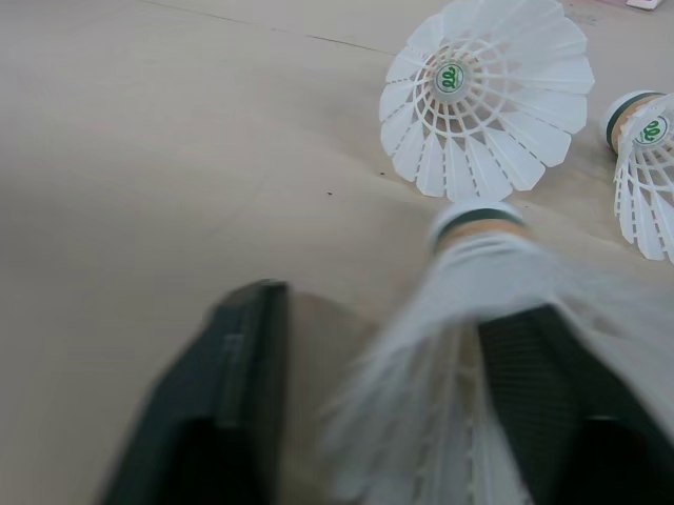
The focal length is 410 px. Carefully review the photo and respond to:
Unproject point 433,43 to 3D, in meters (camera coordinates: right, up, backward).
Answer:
(0.032, 0.073, -0.140)

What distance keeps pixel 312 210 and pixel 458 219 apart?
45 millimetres

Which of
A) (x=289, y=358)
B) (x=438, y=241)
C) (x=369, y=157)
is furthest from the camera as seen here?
(x=369, y=157)

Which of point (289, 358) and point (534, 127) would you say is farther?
point (534, 127)

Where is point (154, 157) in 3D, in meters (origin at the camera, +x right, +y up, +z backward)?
(-0.063, 0.034, -0.138)

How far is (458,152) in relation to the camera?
145mm

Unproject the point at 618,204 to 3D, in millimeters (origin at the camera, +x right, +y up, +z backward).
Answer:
(96, 18, -139)

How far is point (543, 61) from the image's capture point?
5.36 inches

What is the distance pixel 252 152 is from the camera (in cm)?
14.6

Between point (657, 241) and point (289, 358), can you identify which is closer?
point (289, 358)

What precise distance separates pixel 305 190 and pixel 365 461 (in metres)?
0.08

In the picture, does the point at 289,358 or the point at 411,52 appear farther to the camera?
the point at 411,52

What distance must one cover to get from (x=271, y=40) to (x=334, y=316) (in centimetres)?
18.2

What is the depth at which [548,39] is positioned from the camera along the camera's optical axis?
0.438 ft

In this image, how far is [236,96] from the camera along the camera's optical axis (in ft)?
0.57

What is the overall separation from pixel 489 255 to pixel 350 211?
0.150 feet

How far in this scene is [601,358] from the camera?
0.07 metres

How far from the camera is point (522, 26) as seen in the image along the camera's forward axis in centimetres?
13.4

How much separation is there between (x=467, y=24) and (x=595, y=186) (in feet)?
0.25

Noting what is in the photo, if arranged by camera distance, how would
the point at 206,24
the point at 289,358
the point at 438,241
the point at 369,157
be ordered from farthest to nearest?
the point at 206,24
the point at 369,157
the point at 438,241
the point at 289,358

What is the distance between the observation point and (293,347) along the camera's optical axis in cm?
9.4

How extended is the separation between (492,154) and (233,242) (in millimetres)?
94

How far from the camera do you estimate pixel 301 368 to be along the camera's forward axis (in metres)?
0.09
